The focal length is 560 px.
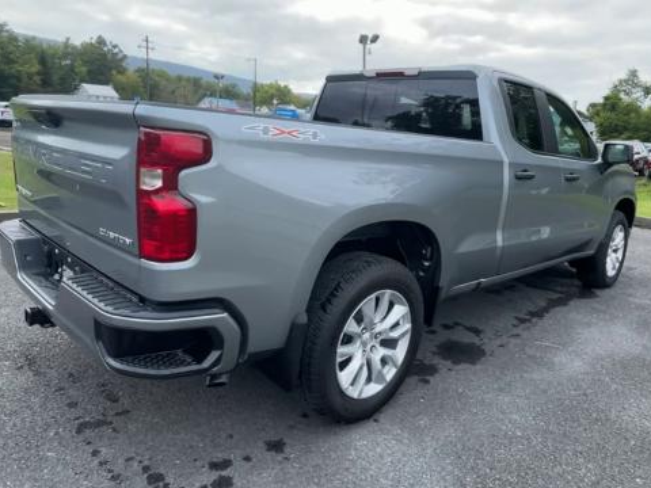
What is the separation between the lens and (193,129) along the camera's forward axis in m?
2.02

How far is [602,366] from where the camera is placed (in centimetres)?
364

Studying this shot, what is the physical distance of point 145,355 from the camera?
2.16 m

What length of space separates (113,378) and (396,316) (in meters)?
1.61

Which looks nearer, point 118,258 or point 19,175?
point 118,258

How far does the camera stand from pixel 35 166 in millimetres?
2851

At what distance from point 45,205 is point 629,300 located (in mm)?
4872

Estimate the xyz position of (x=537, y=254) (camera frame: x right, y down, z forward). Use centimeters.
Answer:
(156, 7, 412)

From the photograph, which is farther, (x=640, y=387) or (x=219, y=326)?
(x=640, y=387)

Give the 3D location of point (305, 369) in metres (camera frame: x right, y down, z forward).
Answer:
(-0.09, 0.57, 2.53)

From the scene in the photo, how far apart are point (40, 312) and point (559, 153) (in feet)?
12.0

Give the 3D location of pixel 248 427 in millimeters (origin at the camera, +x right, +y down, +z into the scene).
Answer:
(-374, 895, 2721)

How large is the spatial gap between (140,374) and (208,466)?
0.59 m

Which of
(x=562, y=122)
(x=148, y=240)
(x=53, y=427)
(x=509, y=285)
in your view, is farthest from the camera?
(x=509, y=285)

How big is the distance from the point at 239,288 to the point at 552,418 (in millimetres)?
1862

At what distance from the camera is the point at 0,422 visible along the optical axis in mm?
2624

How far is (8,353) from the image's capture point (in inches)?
131

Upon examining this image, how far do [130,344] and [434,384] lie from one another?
6.07 ft

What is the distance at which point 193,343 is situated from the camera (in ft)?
7.25

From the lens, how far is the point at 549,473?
248 cm

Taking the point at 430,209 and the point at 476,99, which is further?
the point at 476,99

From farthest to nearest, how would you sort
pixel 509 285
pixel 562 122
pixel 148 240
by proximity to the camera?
pixel 509 285 > pixel 562 122 > pixel 148 240

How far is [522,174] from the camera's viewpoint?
12.1 feet
